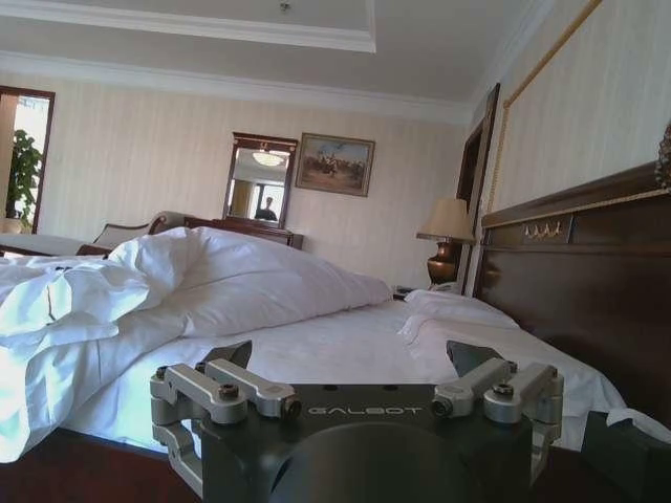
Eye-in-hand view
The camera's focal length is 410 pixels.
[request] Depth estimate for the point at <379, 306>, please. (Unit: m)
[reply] 2.151
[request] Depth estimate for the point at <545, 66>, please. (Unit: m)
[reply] 2.075
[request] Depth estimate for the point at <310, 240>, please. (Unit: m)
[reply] 4.491
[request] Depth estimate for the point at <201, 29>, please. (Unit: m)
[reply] 3.557
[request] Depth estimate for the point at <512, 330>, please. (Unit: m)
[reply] 1.337
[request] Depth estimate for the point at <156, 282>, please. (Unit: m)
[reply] 0.949
